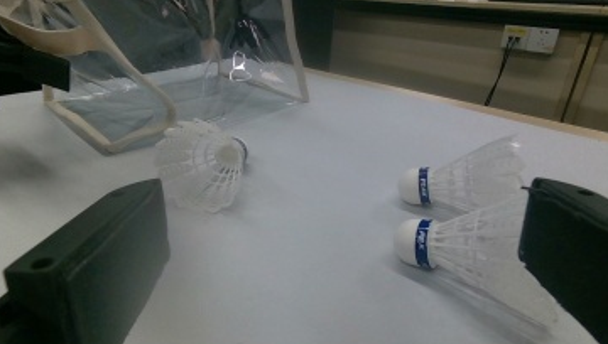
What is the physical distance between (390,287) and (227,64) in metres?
0.31

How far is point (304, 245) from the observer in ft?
0.72

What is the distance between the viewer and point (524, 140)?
0.37 meters

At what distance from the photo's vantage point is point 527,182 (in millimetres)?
285

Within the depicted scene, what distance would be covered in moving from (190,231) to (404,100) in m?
0.34

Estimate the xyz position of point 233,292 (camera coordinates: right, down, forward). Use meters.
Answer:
(-0.035, 0.061, 0.188)

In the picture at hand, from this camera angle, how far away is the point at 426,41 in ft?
4.81

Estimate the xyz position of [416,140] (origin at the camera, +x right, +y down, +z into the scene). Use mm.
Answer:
(111, -31, 360)

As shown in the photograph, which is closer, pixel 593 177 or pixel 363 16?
pixel 593 177

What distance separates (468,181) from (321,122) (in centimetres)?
20.8

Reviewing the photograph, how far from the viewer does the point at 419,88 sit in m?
1.56

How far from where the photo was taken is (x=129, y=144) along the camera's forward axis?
13.43 inches

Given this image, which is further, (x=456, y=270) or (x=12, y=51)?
(x=12, y=51)

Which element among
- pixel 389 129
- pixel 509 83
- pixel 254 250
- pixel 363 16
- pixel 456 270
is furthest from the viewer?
pixel 363 16

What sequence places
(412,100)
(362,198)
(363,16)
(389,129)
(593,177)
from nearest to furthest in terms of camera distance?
(362,198) → (593,177) → (389,129) → (412,100) → (363,16)

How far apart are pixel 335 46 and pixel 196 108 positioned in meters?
1.45

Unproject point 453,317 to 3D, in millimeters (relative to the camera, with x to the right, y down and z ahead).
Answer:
(71, 69, 173)

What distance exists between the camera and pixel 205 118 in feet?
1.36

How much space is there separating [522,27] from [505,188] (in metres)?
1.30

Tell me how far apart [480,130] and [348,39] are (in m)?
1.43

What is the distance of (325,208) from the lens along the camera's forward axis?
257 mm

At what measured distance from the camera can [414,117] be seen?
16.58 inches

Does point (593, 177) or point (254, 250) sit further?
point (593, 177)
